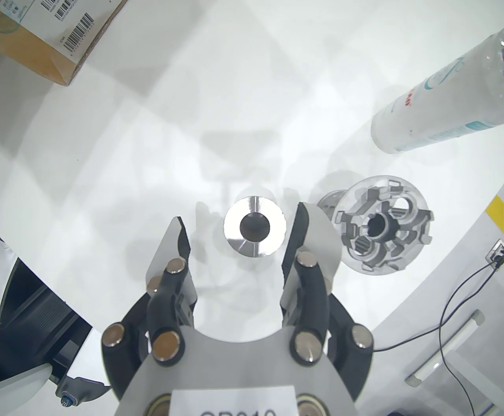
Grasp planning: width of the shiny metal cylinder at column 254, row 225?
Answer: 3.9 cm.
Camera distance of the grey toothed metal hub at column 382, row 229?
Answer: 11.4 cm.
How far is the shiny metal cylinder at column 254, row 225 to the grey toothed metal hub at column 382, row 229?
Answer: 7.8 cm.
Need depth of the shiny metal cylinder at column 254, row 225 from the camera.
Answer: 12.1 cm.
